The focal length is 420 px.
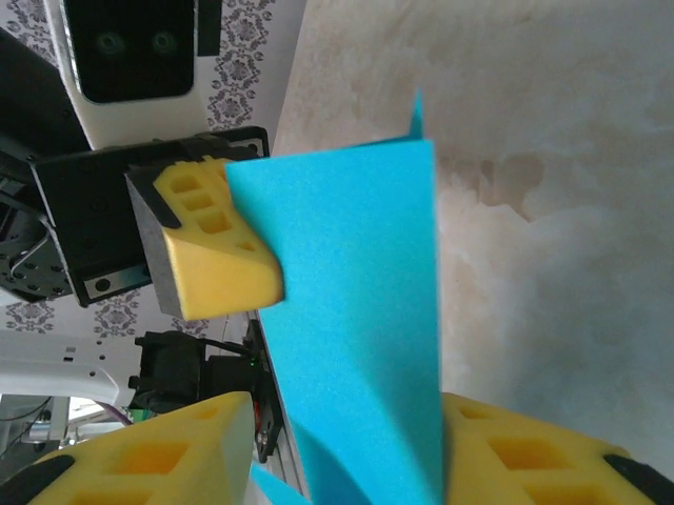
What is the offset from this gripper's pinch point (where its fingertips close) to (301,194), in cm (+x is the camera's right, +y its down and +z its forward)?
(-0.9, -5.1, 0.9)

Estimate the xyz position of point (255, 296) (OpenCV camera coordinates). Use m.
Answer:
(-0.026, 0.012, 0.132)

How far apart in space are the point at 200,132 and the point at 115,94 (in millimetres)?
39

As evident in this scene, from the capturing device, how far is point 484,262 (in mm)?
194

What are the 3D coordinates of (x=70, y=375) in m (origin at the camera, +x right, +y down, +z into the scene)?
(-0.263, 0.116, 0.403)

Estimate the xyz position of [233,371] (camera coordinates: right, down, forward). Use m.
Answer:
(-0.123, 0.136, 0.491)

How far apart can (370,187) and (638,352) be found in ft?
0.35

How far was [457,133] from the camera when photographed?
22.6 cm

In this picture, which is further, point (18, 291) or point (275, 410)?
point (275, 410)

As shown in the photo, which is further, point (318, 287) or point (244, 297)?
point (244, 297)

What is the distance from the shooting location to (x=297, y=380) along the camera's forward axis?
0.14m

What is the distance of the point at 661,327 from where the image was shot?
4.81 inches

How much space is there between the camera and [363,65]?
0.36m

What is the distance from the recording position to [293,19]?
637 millimetres

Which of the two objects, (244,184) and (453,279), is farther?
(453,279)

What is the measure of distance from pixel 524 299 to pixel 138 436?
149 mm

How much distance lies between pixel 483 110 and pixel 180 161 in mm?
148

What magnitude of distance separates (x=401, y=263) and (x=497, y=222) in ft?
0.42

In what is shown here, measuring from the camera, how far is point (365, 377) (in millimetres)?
102

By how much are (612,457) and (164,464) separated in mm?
74

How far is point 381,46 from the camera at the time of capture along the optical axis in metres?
0.33

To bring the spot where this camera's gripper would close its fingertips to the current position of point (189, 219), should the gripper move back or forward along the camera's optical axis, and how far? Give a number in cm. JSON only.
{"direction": "forward", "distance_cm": 4.1}

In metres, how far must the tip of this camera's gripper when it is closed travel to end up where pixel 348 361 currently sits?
0.02

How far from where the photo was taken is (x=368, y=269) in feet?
0.29

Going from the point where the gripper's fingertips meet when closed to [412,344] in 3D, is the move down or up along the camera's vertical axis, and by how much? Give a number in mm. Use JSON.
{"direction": "up", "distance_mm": 18}

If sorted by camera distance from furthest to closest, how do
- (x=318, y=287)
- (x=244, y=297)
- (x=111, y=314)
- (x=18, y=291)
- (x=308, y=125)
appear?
(x=111, y=314), (x=308, y=125), (x=18, y=291), (x=244, y=297), (x=318, y=287)

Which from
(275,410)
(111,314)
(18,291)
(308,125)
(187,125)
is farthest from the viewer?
(111,314)
